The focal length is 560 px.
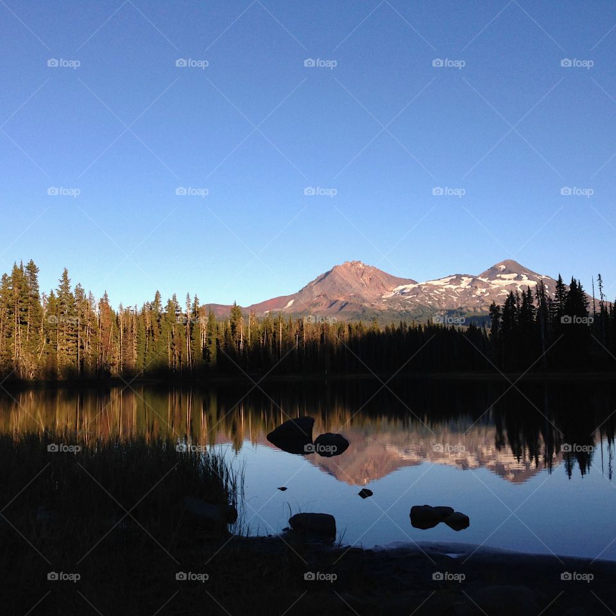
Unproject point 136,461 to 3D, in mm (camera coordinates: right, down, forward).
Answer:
(-4947, 4429, 16109)

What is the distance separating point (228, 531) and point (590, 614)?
314 inches

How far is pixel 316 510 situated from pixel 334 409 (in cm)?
3466

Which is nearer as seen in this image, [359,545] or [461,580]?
[461,580]

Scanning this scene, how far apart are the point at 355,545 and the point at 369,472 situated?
31.9ft

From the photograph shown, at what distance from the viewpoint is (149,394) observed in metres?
71.3

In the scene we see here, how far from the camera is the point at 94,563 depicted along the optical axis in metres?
9.59

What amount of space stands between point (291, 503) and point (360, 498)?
2334 mm

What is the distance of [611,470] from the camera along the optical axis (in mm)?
22141

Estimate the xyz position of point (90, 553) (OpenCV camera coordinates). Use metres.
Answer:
(-3.94, 4.44, 10.10)

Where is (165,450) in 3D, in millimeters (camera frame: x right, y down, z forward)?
(-4606, 4606, 18031)

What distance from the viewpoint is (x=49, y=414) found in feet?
134

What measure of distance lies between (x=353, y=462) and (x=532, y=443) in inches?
400

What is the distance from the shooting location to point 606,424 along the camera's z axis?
34406 mm

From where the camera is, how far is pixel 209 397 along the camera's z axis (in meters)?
67.6

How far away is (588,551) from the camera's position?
43.0 feet

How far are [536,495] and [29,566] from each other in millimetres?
15522

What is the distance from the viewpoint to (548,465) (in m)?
23.5

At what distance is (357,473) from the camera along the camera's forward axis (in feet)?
74.4

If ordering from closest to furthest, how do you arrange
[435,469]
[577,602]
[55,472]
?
[577,602]
[55,472]
[435,469]

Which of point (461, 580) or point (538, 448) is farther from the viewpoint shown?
point (538, 448)

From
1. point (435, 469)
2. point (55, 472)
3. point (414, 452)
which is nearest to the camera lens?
point (55, 472)

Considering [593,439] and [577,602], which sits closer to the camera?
[577,602]
